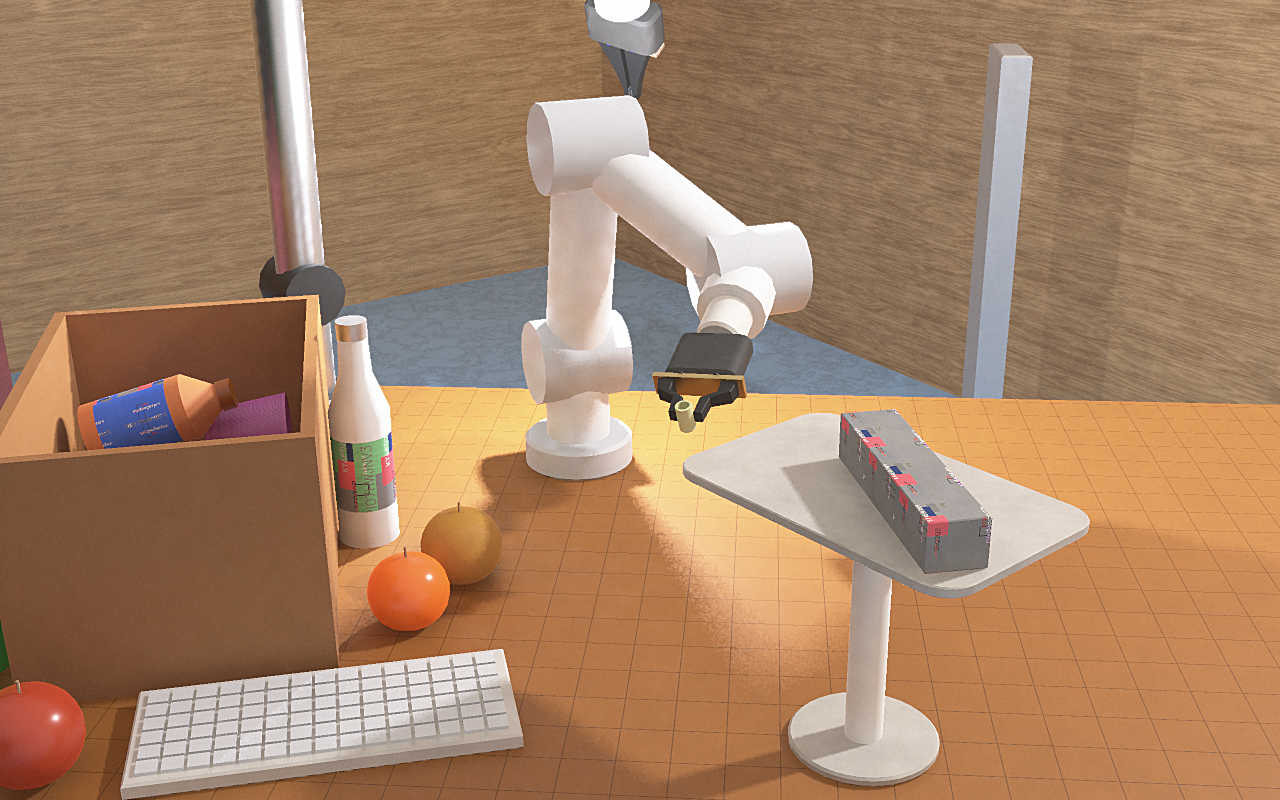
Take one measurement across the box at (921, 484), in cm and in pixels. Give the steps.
True size ~ 5.5 cm
Endpoints: (881, 514), (945, 467)
Apparent size = sqrt((945 - 881)**2 + (514 - 467)**2) = 79 px
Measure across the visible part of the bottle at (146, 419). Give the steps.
True size ~ 14.5 cm
Endpoints: (83, 439), (234, 392)
Apparent size = sqrt((234 - 83)**2 + (439 - 392)**2) = 158 px
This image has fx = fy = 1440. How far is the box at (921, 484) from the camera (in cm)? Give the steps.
Distance from the camera = focal length * true size / apparent size = 1440 * 5.5 / 79 = 100.3 cm
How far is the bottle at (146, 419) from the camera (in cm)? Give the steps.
Distance from the camera = focal length * true size / apparent size = 1440 * 14.5 / 158 = 132.2 cm
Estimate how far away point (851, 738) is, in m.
1.12
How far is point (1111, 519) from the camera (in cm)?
148.9
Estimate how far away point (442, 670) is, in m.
1.21
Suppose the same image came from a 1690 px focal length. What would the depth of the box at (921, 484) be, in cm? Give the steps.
Distance from the camera = focal length * true size / apparent size = 1690 * 5.5 / 79 = 117.7 cm
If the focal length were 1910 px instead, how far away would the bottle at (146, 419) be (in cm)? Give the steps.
Distance from the camera = focal length * true size / apparent size = 1910 * 14.5 / 158 = 175.3 cm
